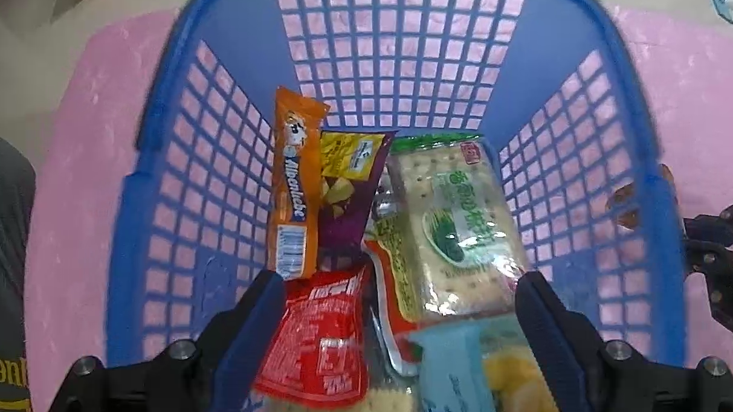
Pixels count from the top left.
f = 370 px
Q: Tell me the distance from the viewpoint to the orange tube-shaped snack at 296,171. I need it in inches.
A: About 7.7 inches.
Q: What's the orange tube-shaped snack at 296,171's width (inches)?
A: About 1.1 inches.
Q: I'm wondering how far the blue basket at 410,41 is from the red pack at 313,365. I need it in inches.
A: About 6.5 inches.
